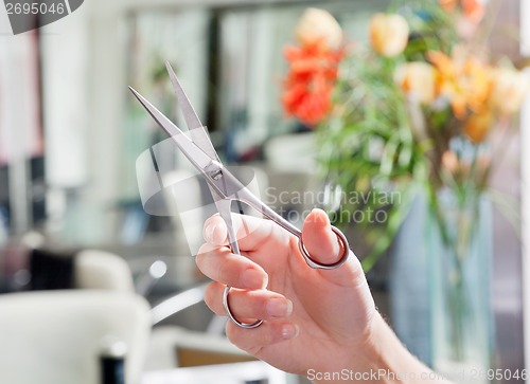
[INFO] the scissors at (225, 182) measured length: 15.5 centimetres.
